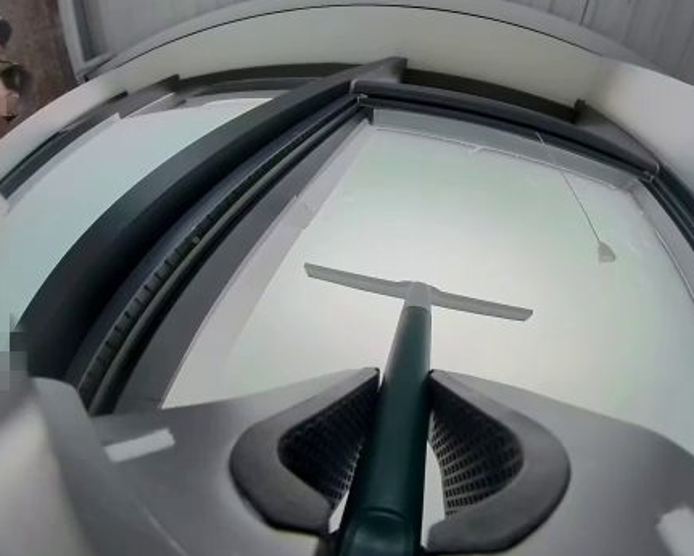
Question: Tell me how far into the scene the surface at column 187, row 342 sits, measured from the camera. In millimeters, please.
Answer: 232 mm

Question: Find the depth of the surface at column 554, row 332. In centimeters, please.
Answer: 20.1 cm

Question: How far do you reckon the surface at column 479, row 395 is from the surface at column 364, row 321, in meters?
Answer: 0.172 m

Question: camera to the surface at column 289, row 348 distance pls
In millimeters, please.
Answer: 232 mm

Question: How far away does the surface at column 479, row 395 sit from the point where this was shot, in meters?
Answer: 0.070 m

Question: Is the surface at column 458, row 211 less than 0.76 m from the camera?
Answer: yes

